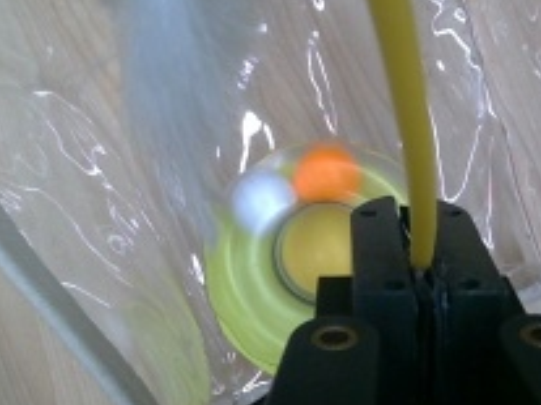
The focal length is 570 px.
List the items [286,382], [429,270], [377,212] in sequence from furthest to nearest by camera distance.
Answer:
[377,212], [429,270], [286,382]

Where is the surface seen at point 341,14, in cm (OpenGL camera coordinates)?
(4.1, 10.9, -32.5)

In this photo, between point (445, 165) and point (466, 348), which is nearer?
point (466, 348)

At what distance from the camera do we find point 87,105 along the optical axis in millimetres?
322

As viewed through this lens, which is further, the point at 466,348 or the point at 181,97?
the point at 181,97

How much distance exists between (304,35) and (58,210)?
163 millimetres

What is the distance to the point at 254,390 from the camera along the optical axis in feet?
1.018

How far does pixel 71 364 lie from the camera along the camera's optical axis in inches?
12.34

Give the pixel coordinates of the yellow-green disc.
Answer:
[257, 283]

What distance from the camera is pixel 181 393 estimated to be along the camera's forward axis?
312 millimetres

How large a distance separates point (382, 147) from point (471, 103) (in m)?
0.061

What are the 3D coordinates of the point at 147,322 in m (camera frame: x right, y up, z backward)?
(-0.063, -0.064, -0.314)

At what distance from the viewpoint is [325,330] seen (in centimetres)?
7.4

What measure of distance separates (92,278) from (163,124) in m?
0.090

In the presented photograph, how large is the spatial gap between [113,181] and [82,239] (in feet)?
0.112

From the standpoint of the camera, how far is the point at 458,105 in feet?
1.053

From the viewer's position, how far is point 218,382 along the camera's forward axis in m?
0.312

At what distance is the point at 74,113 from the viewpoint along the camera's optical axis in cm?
32.2
